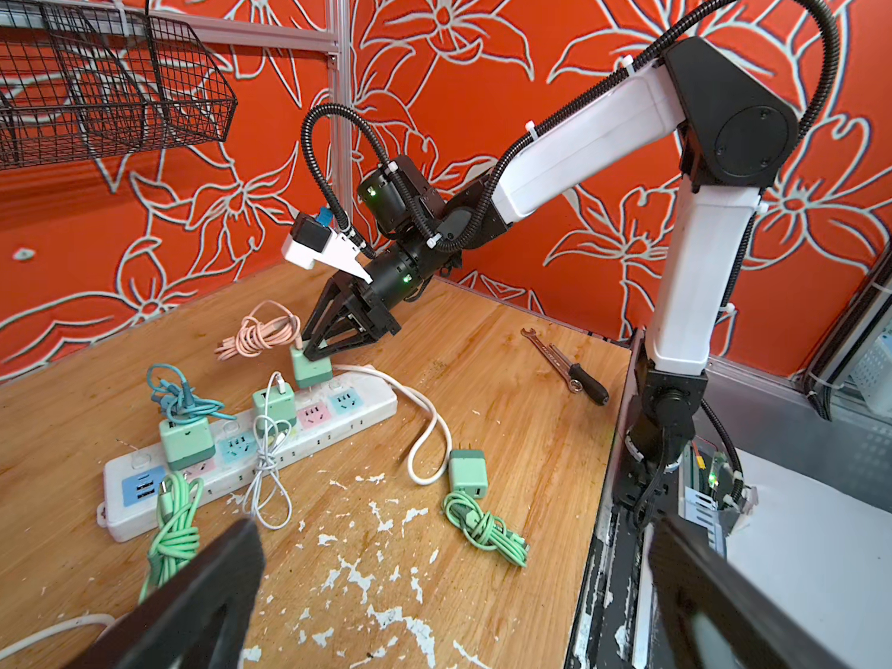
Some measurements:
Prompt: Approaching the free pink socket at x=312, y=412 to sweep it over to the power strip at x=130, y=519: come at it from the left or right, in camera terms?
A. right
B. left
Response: A

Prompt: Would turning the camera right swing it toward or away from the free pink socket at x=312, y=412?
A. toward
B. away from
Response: B

